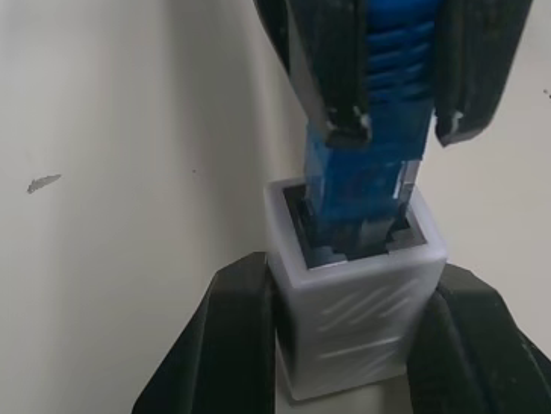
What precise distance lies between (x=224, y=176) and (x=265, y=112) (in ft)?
0.058

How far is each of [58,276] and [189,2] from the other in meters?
0.073

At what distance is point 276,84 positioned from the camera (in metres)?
0.133

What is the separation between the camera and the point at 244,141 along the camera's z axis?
126 mm

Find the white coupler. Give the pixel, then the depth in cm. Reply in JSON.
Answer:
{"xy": [353, 307], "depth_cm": 7.8}

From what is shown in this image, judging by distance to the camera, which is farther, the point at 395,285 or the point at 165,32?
the point at 165,32

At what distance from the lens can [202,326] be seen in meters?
0.075

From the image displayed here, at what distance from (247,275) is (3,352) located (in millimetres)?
52

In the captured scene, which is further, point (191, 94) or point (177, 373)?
point (191, 94)

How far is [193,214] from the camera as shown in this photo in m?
0.118

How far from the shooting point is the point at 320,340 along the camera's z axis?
0.083 metres

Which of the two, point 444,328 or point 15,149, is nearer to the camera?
point 444,328

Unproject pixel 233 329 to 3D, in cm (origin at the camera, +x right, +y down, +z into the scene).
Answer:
(-0.5, 1.5, 7.4)

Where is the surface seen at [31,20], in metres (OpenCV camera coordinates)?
(-0.058, -0.045, 0.144)

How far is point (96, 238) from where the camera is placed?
0.116 metres

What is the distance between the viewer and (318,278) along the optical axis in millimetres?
74

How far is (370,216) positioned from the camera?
0.073 metres

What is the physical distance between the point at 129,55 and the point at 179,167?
33 mm

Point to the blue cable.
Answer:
[397, 32]
